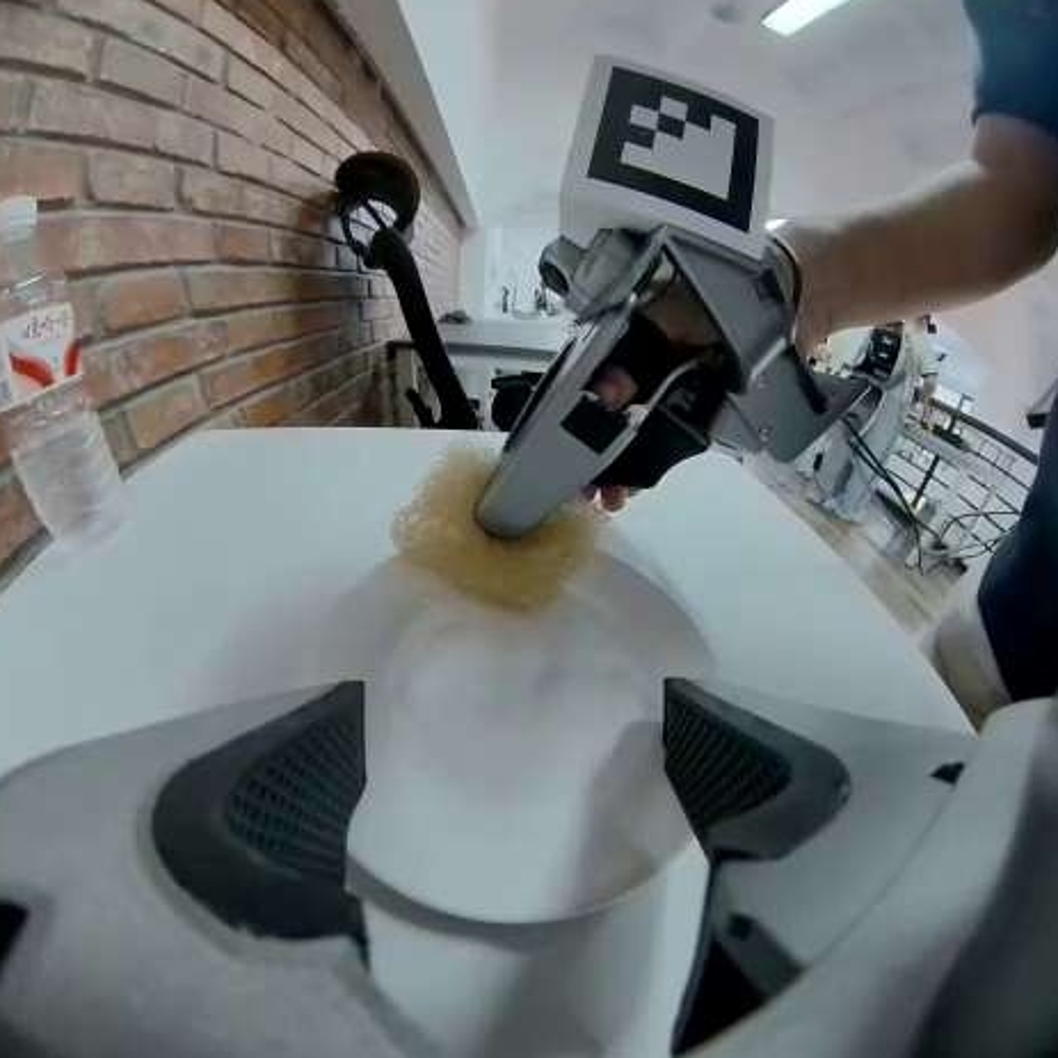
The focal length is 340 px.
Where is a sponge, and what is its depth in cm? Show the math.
Location: (490, 542)
Opposite edges: (418, 489), (572, 579)
Size in pixels = √((572 − 418)² + (579 − 489)²) = 178 px
Physical size ≈ 8.3 cm
Distance = focal length × physical size / size in pixels = 340 × 8.3 / 178 = 15.9 cm
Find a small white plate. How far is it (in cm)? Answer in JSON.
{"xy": [517, 723], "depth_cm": 10.8}
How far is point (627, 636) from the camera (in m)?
0.141
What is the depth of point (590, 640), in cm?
13.9
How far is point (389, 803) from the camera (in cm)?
8.1
